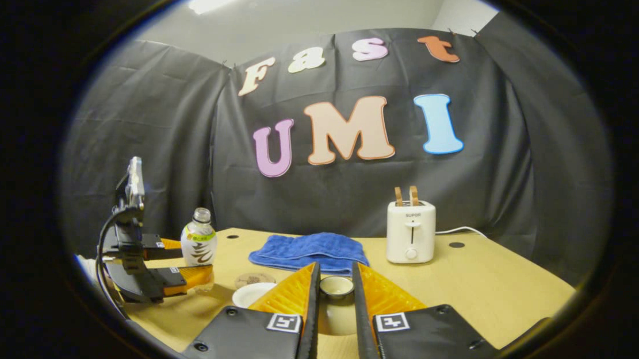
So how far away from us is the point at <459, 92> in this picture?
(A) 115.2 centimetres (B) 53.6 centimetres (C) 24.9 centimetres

B

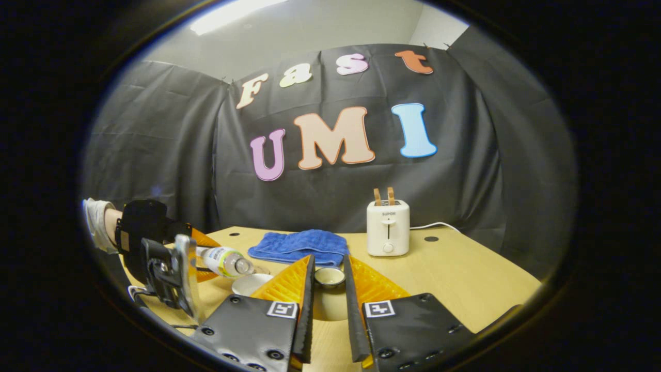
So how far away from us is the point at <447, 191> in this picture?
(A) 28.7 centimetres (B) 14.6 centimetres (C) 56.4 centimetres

C

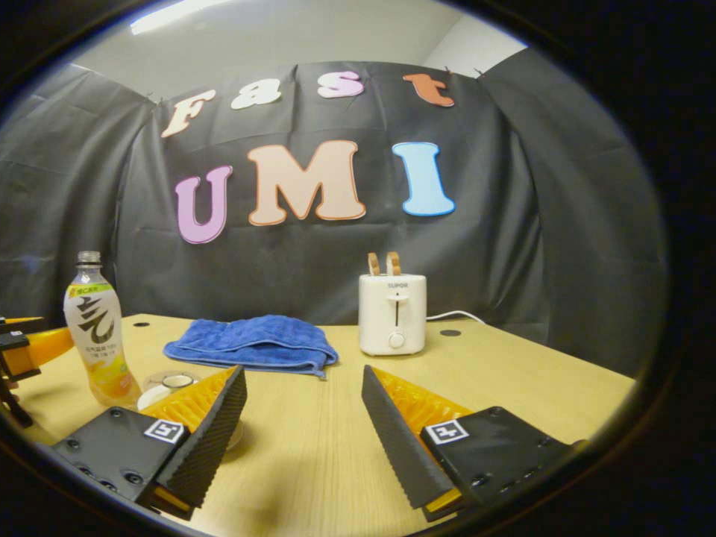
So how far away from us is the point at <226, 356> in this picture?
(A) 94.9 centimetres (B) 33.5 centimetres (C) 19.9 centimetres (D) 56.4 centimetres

B

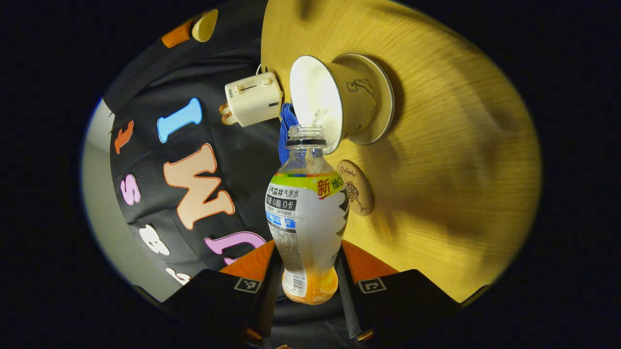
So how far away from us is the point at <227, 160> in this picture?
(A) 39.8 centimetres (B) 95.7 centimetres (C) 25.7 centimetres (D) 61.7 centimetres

D

